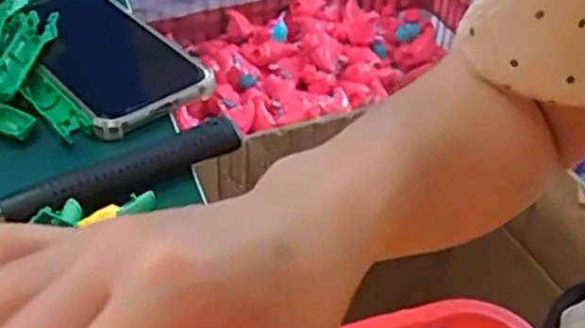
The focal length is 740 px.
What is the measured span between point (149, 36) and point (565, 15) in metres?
0.257

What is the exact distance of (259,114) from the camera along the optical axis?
3.803ft

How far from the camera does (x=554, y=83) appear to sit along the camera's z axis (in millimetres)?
305

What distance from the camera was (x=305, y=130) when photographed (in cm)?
85.7

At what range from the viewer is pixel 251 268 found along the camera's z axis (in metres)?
0.187

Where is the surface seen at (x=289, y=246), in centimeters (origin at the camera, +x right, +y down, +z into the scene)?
(-0.1, 2.3, 20.3)

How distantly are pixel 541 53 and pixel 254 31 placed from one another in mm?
1142

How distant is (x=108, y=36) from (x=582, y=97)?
0.946ft

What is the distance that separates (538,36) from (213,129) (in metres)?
0.165

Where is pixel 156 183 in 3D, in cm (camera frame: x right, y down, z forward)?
(-7.0, 1.0, 37.3)

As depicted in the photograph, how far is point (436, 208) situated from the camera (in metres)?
0.281

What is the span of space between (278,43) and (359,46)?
0.143 metres

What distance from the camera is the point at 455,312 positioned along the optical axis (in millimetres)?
410

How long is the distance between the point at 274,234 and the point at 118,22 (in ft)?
1.041

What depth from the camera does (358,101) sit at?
1.215 m

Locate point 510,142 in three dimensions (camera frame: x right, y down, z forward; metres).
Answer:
(0.087, -0.008, 0.313)

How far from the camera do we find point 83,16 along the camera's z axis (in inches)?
19.00

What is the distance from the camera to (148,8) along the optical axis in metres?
1.315
